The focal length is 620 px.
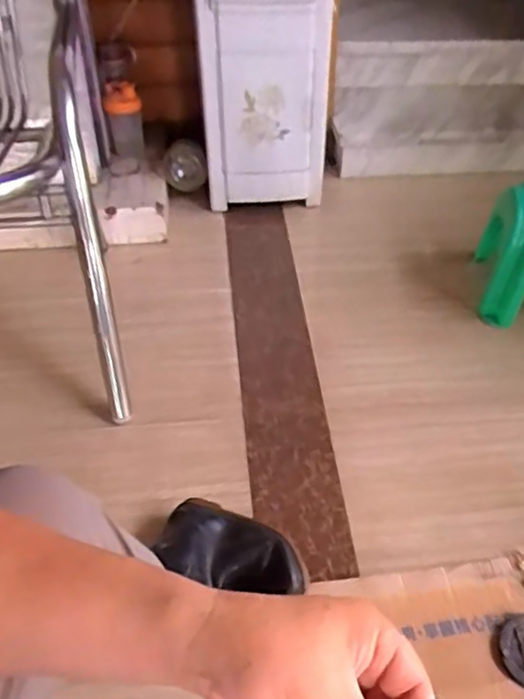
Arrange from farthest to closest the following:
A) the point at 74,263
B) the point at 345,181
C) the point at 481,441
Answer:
the point at 345,181
the point at 74,263
the point at 481,441

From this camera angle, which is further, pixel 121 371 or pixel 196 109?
pixel 196 109

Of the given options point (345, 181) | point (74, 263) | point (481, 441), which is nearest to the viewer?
point (481, 441)

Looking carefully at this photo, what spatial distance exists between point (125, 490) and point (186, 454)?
12.3cm

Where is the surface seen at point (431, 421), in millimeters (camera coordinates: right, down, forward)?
(318, 136, 1145)

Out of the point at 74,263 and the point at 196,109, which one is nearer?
the point at 74,263

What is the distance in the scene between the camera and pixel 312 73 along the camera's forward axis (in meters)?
1.568

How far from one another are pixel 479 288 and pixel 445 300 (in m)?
0.088

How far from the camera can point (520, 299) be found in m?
1.305

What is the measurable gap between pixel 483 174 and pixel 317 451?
1.191m

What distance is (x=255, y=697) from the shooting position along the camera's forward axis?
26.9 centimetres

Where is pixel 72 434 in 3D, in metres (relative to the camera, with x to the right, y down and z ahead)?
(-0.332, 0.151, 1.107)

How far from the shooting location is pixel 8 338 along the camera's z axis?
4.302ft

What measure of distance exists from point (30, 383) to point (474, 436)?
849mm

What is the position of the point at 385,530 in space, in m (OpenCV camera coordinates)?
(0.200, 0.292, 0.972)

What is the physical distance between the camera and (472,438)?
1.114 m

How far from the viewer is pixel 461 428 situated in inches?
44.57

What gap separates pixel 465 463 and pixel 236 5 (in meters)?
1.066

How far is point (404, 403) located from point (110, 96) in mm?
1059

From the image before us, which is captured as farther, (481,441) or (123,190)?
(123,190)

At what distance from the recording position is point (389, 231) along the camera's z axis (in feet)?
5.565

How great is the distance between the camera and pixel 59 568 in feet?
1.089

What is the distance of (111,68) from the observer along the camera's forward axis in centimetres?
173.6
